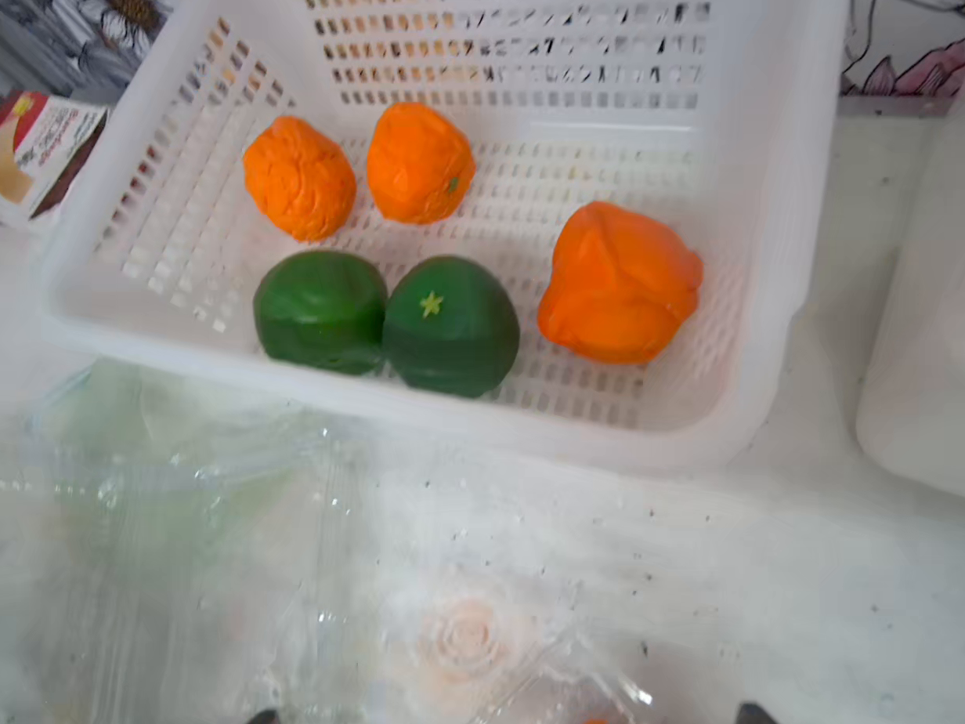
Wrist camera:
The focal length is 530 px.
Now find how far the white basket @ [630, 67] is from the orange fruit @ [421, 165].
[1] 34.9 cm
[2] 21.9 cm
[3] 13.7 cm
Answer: 3
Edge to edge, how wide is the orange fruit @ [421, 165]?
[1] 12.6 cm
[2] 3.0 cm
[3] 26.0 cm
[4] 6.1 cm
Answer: 4
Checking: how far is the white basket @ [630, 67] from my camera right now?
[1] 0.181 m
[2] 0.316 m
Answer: 2
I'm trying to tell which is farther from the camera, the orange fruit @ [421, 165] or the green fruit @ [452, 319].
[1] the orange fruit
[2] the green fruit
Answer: 1
